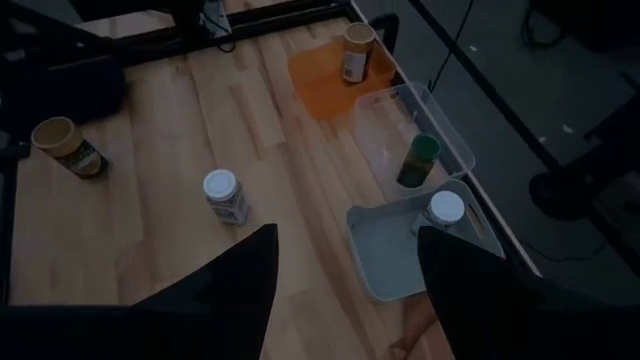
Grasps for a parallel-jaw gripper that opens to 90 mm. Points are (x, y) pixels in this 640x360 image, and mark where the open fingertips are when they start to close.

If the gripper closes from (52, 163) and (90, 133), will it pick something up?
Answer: Yes

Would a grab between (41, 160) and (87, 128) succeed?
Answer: Yes

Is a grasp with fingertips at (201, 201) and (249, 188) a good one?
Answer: Yes

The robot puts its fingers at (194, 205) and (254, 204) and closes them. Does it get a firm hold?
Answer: Yes

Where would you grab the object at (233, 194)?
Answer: [[201, 205], [246, 183]]

